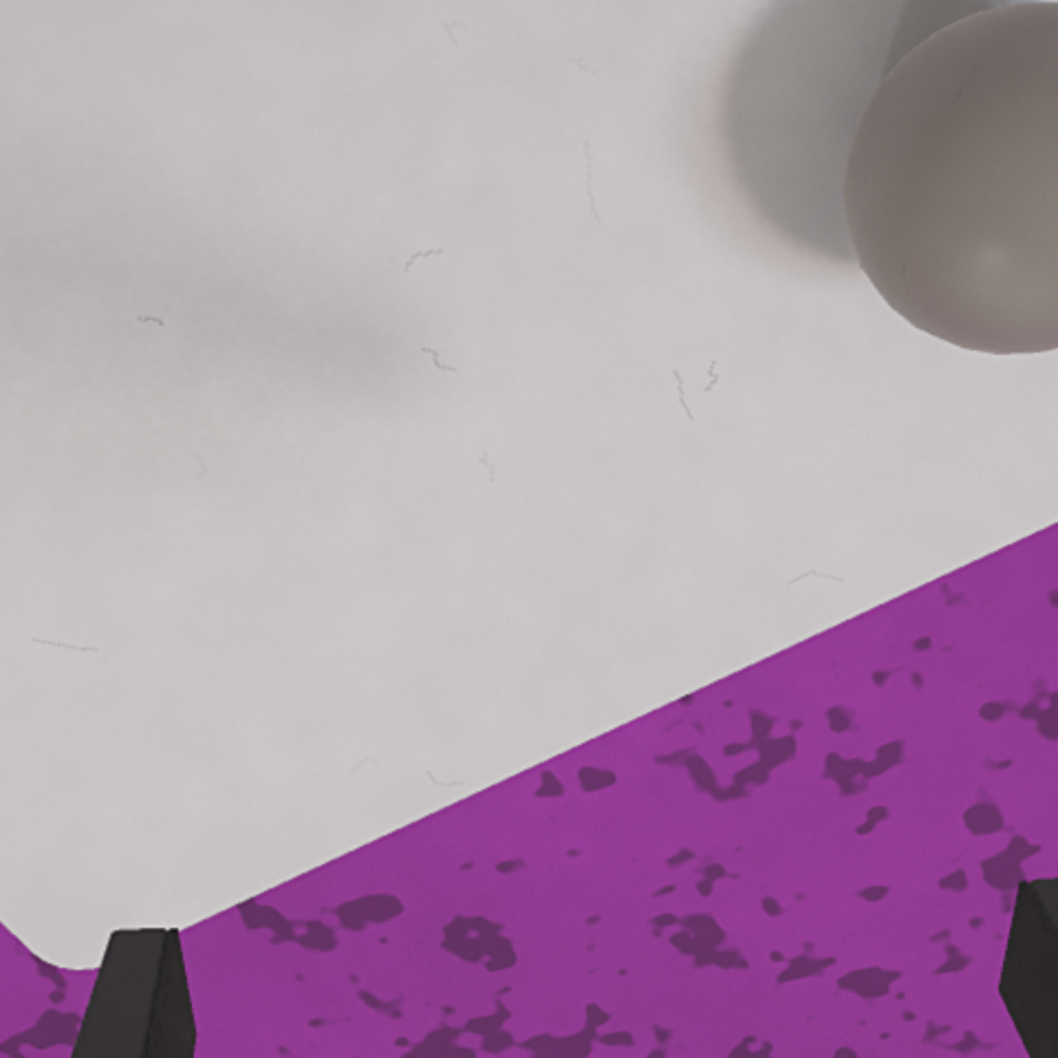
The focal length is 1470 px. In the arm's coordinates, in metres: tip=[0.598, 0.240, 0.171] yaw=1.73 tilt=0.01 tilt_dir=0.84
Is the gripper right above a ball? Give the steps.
Ball: pixel (1028, 177)
Spot straight below the gripper: (508, 432)
Gap right in the picture ≈ 0.052 m
Gap up in the picture ≈ 0.045 m
Picture right, in the arm's axes = (cos(yaw), sin(yaw)) = (cos(1.73), sin(1.73)) = (-0.159, 0.987)
Picture up, in the arm's axes = (-sin(yaw), cos(yaw)) = (-0.987, -0.159)
Move = gap right × picture right + gap up × picture up = 0.052 × (-0.159, 0.987) + 0.045 × (-0.987, -0.159) = (-0.053, 0.044) m
Goal = tip + move = (0.598, 0.240) + (-0.053, 0.044) = (0.545, 0.284) m
Distance to move = √((-0.053)² + 0.044²) = 0.069 m
Lined up (within 0.02 m)? 0.069 ≥ 0.02, so no
